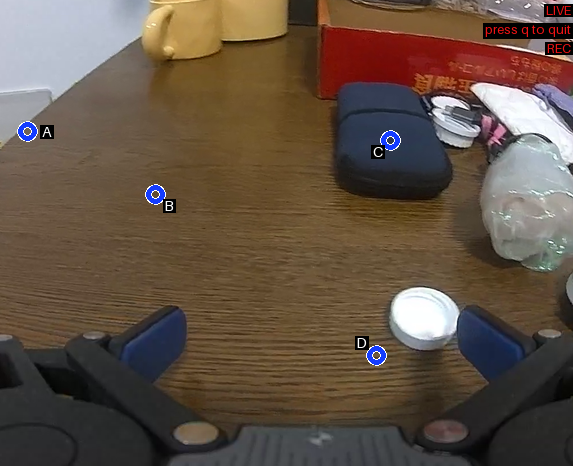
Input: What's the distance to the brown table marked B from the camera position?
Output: The camera is 0.263 meters from the brown table marked B.
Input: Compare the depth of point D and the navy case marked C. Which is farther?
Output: The navy case marked C, it's more distant.
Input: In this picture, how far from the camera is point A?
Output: Roughly 0.345 meters from the viewpoint.
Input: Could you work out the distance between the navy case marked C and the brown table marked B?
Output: I'd say 0.154 meters.
